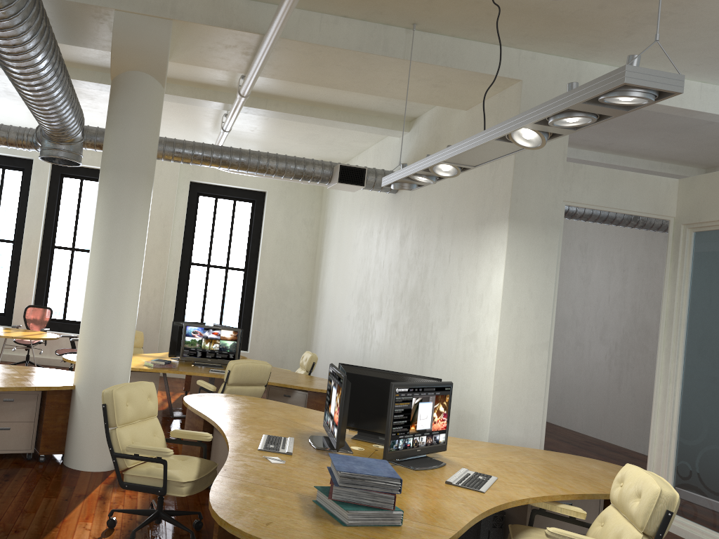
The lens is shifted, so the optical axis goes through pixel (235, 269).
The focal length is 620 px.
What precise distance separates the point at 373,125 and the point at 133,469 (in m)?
6.13

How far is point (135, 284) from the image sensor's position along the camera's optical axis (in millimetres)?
5853

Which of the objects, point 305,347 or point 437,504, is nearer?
point 437,504

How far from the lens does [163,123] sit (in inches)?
406

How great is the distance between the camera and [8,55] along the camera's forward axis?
15.3 ft

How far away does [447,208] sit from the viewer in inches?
287

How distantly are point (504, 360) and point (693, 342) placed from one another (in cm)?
182

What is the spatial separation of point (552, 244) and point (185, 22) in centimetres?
408

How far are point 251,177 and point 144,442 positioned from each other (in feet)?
29.1

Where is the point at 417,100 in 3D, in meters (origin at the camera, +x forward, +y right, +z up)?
(6.96, 2.04, 1.89)

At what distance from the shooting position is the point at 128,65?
576 centimetres

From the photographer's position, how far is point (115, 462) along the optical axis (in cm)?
419

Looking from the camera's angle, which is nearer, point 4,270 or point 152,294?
point 152,294

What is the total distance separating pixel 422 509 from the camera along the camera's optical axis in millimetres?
3243

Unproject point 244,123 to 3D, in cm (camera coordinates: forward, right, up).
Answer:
(977, 15, 229)

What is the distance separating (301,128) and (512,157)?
4104mm

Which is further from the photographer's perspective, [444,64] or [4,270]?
[4,270]

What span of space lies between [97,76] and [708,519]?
810 cm

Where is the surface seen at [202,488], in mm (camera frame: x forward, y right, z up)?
(4299, -225, -1510)

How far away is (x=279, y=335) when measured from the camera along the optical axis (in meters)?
12.7

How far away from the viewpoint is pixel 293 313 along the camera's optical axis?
41.8 feet

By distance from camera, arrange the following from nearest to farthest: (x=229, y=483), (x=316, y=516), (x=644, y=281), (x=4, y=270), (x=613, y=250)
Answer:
1. (x=316, y=516)
2. (x=229, y=483)
3. (x=644, y=281)
4. (x=613, y=250)
5. (x=4, y=270)

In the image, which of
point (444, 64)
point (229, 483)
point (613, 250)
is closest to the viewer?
point (229, 483)
